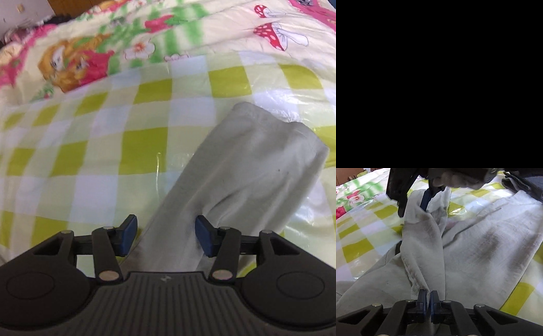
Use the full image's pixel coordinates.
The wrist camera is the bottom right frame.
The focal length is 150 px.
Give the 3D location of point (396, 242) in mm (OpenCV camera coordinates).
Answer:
(-71, -16, 248)

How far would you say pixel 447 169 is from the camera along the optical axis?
0.591 feet

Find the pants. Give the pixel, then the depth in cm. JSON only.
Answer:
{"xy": [477, 246], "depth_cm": 22.5}

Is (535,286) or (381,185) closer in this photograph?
(535,286)

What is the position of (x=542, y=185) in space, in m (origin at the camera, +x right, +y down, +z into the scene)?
(0.341, -0.219, 0.384)

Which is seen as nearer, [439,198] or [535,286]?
[535,286]

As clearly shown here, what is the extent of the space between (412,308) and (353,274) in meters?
0.148

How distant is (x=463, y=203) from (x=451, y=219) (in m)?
0.073

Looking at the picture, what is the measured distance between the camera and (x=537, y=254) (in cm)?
20.3

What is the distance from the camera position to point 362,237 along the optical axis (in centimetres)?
28.4

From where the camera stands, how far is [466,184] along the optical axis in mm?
187

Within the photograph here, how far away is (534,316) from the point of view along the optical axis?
5.02 inches

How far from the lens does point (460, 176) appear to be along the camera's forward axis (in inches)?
6.97

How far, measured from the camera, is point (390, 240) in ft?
0.845

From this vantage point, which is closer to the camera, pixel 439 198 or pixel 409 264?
pixel 409 264

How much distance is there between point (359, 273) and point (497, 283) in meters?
0.186

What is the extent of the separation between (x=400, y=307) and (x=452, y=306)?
0.108ft

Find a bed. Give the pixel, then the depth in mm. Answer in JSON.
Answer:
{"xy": [348, 246], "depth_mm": 257}

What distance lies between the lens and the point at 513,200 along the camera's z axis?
1.144ft
